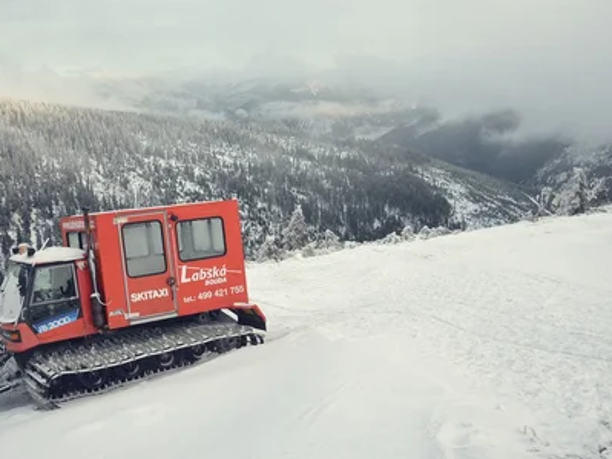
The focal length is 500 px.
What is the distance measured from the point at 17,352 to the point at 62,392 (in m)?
1.32

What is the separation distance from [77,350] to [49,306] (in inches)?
42.7

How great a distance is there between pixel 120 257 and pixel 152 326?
2.03 metres

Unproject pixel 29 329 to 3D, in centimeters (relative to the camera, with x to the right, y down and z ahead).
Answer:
(-550, 199, 984)

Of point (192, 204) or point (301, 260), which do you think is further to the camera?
point (301, 260)

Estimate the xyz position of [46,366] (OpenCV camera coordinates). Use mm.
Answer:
(-4945, 2603, 9424)

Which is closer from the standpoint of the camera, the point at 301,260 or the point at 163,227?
the point at 163,227

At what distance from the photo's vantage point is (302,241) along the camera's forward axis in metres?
51.3

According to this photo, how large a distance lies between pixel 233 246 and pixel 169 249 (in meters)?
1.57

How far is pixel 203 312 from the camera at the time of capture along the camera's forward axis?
39.2ft

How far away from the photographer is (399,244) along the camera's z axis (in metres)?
27.4

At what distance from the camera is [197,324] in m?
11.8

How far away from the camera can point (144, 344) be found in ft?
34.5

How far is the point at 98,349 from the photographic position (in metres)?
10.3

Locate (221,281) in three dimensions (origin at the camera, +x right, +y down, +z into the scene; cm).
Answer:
(-199, 123, 1169)

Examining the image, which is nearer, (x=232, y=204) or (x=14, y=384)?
(x=14, y=384)

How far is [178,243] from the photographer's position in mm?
10995

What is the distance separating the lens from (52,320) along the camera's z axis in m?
10.1

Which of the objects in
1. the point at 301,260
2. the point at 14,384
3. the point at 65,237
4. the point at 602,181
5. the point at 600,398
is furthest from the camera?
the point at 602,181

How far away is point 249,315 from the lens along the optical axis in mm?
12551

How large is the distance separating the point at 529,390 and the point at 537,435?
5.56 feet

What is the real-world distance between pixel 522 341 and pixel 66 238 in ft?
33.9

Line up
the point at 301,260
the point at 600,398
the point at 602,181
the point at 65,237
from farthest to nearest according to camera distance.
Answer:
the point at 602,181, the point at 301,260, the point at 65,237, the point at 600,398
